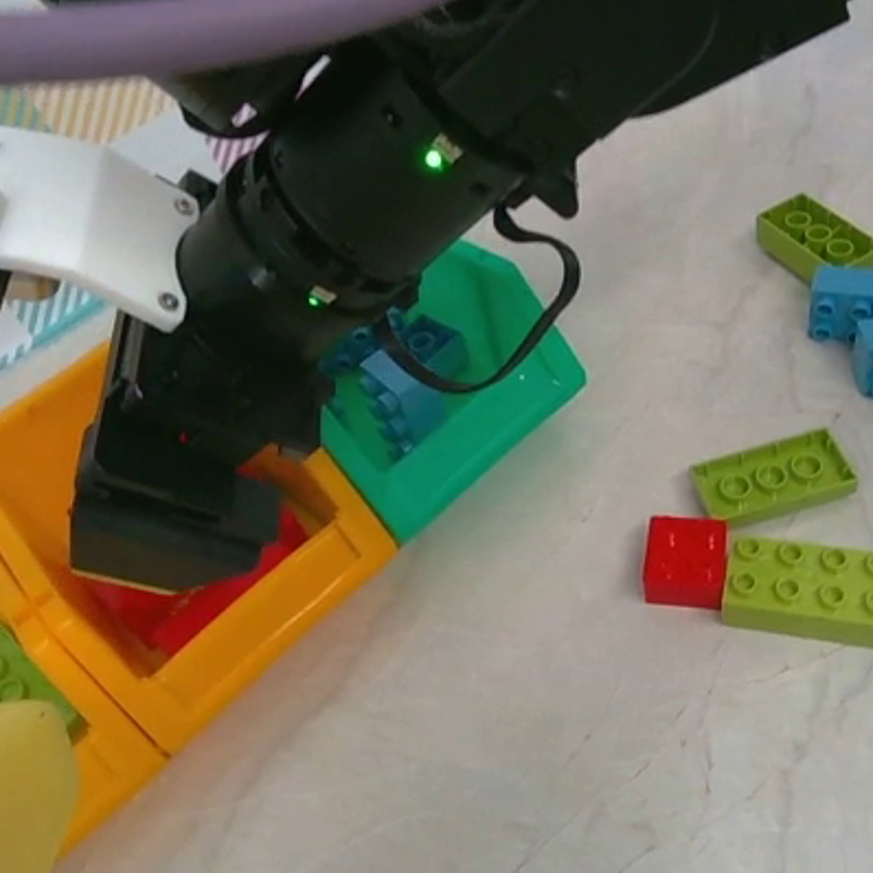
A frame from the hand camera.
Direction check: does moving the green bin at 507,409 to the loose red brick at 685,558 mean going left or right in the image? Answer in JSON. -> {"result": "right"}
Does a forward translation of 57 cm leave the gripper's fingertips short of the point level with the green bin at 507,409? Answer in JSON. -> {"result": false}
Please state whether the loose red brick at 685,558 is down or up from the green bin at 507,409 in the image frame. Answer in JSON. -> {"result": "down"}
